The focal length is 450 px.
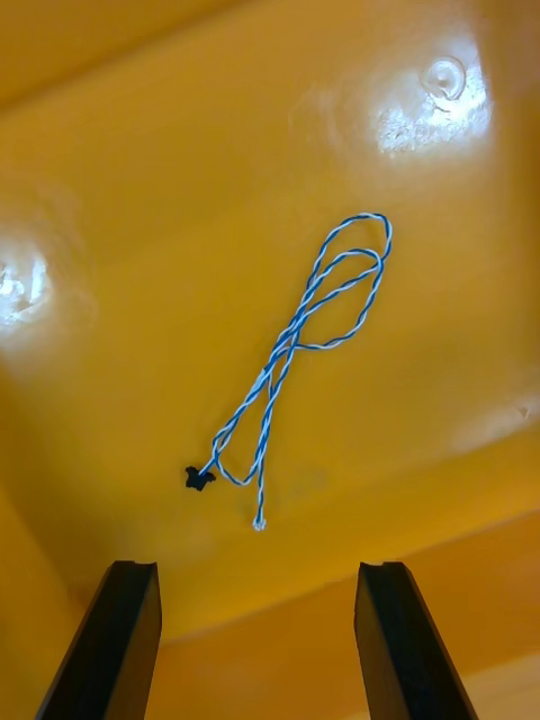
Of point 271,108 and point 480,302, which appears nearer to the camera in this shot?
point 271,108

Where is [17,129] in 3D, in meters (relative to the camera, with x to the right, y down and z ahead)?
(-0.097, -0.092, 0.176)

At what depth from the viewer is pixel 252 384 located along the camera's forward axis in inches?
8.14

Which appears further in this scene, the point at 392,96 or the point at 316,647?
the point at 316,647

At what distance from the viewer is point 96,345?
200mm

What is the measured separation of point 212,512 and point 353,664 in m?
0.094

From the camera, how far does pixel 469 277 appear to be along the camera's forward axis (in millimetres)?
198

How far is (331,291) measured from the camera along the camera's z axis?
7.76 inches

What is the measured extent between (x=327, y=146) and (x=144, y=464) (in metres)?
0.166

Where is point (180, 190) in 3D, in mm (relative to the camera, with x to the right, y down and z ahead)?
(-33, -70, 184)

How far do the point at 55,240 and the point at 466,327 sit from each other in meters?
0.186

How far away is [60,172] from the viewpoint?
7.12 inches

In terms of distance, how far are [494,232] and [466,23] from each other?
3.24 inches

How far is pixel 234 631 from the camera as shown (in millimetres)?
238

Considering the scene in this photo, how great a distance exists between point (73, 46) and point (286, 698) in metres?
0.283

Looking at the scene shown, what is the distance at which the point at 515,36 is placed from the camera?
0.573 feet

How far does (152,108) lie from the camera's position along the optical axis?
0.577ft

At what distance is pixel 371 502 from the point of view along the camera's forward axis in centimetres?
22.6

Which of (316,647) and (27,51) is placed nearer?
(27,51)

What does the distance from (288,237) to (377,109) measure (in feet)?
0.204

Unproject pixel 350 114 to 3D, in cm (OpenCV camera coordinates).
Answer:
(3.7, -10.0, 17.9)
